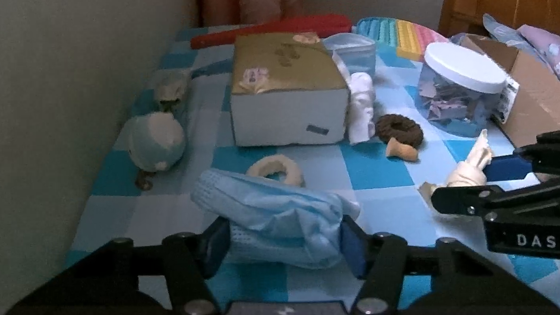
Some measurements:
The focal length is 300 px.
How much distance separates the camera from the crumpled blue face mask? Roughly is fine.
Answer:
~6 inches
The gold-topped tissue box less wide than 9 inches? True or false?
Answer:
true
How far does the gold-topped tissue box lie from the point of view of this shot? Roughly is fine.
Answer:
~9 inches
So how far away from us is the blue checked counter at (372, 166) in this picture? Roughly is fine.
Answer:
~10 inches
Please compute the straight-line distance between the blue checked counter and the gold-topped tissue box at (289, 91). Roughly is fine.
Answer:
~4 inches
